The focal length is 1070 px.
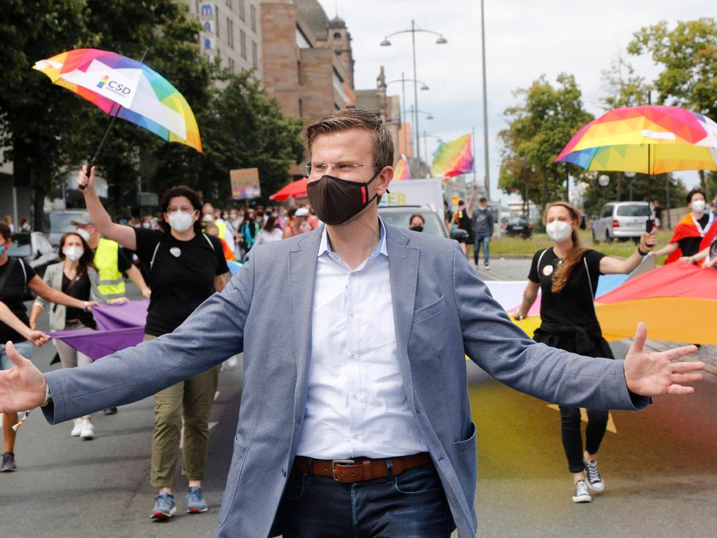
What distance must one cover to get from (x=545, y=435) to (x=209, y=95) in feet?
138

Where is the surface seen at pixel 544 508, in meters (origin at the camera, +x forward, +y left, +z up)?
(6.42, -1.12, -1.44)

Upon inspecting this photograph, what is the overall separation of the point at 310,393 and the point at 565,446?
3970 mm

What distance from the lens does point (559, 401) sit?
2.99 meters

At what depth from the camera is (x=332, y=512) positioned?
2.98 metres

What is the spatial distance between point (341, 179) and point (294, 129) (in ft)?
229

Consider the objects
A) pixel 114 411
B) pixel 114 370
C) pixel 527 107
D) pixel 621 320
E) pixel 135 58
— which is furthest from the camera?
pixel 527 107

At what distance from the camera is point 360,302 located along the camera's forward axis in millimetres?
3045

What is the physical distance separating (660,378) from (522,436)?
594 centimetres

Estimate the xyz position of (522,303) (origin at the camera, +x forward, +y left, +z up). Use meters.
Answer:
(7.35, -1.13, -0.24)

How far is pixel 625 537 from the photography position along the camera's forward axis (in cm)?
576

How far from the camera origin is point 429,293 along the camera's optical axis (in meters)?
3.04

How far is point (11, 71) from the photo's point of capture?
19432 mm

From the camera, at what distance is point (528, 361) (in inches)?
120

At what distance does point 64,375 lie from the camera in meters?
2.97

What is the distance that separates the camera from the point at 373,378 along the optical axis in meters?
2.96

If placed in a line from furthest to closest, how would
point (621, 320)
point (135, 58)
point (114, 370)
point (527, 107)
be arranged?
1. point (527, 107)
2. point (135, 58)
3. point (621, 320)
4. point (114, 370)

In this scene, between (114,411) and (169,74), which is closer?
(114,411)

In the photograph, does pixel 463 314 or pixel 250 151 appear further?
pixel 250 151

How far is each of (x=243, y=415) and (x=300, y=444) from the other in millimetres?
198

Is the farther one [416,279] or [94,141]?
[94,141]

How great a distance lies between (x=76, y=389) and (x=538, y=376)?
1.29 meters

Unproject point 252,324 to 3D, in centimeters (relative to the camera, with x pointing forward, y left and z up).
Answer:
(309, 31, -16)
